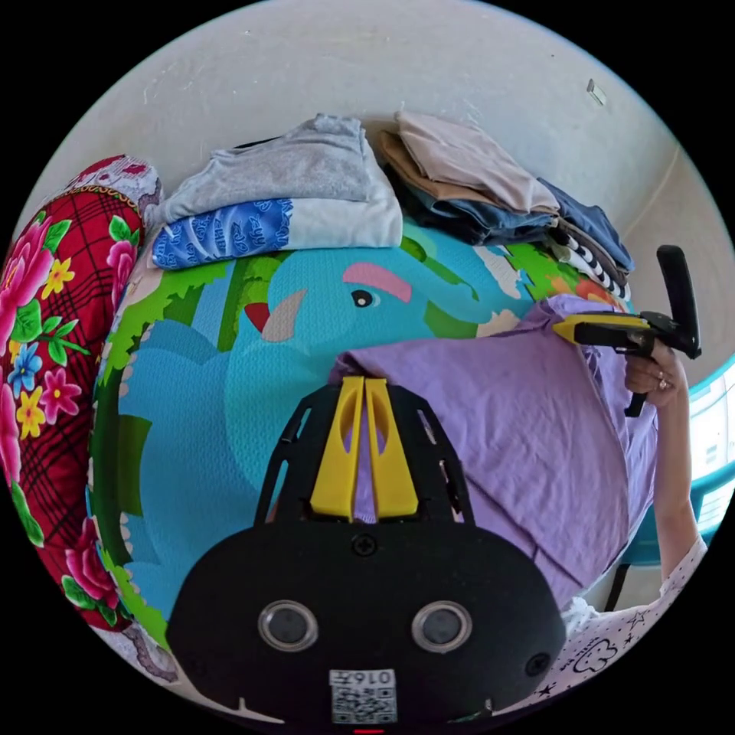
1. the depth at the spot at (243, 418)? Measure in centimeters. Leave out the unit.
22
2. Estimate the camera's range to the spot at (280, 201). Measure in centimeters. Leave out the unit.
26
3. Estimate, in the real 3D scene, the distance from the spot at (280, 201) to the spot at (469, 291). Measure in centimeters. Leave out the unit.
35
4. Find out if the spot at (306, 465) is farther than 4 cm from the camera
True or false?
true
